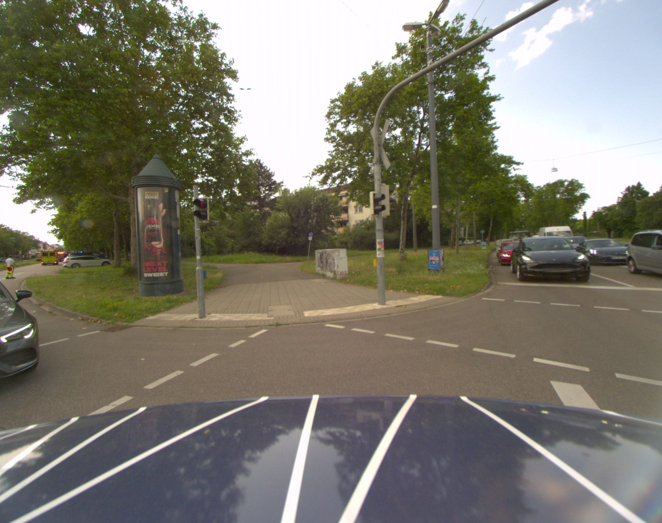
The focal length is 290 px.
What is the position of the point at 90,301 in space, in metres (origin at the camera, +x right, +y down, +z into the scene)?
(-8.41, 1.38, 9.63)

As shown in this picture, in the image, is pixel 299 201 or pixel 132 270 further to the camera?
pixel 299 201

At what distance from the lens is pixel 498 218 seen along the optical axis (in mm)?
63077

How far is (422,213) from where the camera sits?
48.1 meters

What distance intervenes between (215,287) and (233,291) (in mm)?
1532

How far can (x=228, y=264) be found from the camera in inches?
1080

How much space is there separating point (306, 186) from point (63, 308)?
97.6 feet

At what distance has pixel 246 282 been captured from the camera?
15042 mm

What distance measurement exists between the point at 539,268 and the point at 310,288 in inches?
322

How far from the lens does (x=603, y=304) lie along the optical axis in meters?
7.41

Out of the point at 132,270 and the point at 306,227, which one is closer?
the point at 132,270

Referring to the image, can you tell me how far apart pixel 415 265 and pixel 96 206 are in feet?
110

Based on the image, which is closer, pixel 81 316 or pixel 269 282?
pixel 81 316

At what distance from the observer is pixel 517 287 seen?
10.5 m

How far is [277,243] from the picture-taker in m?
33.7

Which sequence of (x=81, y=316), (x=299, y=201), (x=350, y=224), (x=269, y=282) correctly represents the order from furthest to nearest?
1. (x=350, y=224)
2. (x=299, y=201)
3. (x=269, y=282)
4. (x=81, y=316)

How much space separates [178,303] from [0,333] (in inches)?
238

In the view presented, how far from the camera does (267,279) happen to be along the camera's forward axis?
15.9m

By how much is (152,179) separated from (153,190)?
15.0 inches

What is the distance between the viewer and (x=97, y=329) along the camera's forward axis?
22.1 feet

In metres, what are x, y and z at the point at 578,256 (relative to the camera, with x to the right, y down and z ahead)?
(8.38, -0.19, 10.30)

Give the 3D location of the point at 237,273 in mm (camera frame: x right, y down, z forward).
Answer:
(-6545, 846, 19560)

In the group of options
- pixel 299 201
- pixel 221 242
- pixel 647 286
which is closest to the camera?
pixel 647 286
